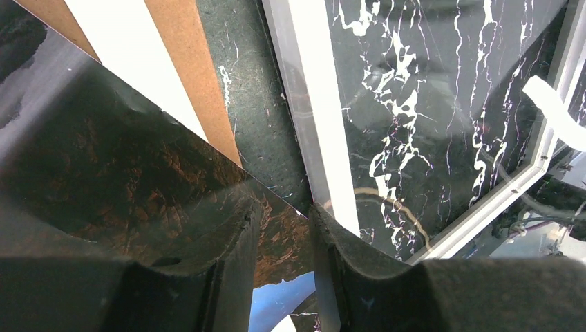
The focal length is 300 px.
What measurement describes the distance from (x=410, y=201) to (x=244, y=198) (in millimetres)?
190

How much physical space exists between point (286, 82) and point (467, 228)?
0.985ft

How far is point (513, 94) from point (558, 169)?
0.966 feet

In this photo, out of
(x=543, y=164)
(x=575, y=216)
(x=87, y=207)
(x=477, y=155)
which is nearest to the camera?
(x=87, y=207)

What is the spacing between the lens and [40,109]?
0.113 m

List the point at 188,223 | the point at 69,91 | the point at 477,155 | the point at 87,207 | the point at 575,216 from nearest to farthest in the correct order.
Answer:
the point at 69,91, the point at 87,207, the point at 188,223, the point at 477,155, the point at 575,216

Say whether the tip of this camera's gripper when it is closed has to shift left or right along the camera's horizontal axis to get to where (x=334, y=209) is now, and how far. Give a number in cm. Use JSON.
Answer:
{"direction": "right", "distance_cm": 3.5}

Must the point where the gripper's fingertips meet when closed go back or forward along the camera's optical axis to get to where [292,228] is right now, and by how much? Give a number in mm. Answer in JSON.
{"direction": "forward", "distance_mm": 49}

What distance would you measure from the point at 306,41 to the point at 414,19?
9.9cm

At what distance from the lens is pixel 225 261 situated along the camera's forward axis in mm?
73

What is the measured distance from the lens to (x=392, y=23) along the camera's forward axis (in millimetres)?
191

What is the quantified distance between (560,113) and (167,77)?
0.438 m

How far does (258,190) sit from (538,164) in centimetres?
41.9

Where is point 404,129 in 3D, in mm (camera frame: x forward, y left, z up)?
(242, -95, 32)

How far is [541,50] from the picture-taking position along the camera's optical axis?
12.18 inches

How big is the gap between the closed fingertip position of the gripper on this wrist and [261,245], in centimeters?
6.0

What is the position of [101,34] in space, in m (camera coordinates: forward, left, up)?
(0.114, 0.071, 0.052)

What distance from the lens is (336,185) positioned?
0.199 meters

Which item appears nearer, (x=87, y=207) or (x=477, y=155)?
(x=87, y=207)

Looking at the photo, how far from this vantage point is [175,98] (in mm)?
138

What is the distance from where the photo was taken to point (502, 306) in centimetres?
3.0

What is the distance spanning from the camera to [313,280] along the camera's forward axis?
0.750 ft

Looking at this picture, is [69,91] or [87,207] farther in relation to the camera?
[87,207]

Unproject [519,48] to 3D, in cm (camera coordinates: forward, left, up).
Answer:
(28.5, -22.4, 11.6)

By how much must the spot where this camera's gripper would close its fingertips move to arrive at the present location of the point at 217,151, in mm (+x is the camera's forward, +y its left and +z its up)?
(7, 34, 27)

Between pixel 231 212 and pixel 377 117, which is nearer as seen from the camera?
pixel 231 212

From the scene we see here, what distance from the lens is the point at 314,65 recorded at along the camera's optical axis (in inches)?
6.03
